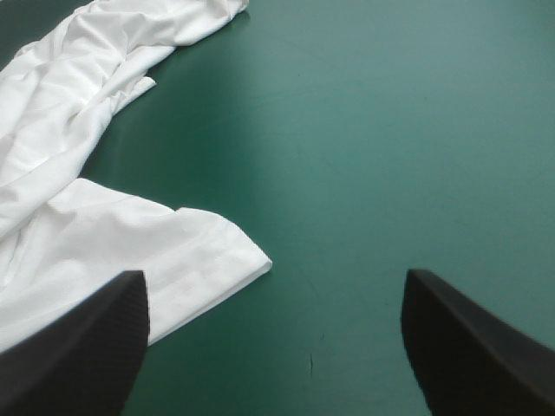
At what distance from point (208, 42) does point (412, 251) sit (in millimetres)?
308

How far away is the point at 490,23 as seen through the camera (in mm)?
422

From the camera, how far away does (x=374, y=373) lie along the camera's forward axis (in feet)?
0.667

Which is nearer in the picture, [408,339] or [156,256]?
[408,339]

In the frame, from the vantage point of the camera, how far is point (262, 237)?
0.264 m

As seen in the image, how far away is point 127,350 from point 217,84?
31.3cm

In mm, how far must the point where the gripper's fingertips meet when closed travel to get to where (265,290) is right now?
122

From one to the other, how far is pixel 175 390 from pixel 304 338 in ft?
0.219

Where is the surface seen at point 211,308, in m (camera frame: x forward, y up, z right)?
(0.235, -0.067, -0.034)

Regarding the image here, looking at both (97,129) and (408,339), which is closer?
(408,339)

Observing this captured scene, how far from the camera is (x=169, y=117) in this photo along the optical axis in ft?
1.177

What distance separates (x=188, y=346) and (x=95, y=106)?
227 mm

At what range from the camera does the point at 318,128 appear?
1.089ft

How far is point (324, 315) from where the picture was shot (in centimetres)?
22.6

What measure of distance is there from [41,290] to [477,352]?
0.786ft

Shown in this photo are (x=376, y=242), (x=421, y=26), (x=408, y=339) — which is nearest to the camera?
(x=408, y=339)

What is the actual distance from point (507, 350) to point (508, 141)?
263mm

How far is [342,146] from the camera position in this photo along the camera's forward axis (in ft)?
1.038

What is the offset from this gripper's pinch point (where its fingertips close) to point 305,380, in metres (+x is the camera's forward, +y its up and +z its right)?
(0.084, -0.060, 0.013)

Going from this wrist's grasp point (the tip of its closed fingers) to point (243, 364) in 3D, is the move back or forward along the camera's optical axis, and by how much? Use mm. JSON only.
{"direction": "forward", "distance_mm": 92}

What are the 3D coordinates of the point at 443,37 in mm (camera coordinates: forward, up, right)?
(410, 141, 161)

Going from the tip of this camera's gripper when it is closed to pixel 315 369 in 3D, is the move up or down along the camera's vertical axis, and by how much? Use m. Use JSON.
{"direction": "down", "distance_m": 0.057}

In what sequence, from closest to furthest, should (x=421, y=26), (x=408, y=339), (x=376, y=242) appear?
1. (x=408, y=339)
2. (x=376, y=242)
3. (x=421, y=26)

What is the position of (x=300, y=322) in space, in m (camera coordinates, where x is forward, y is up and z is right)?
(0.224, -0.071, 0.014)

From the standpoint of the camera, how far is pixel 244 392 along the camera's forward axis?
20.3cm

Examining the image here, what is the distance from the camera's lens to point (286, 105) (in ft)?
1.167
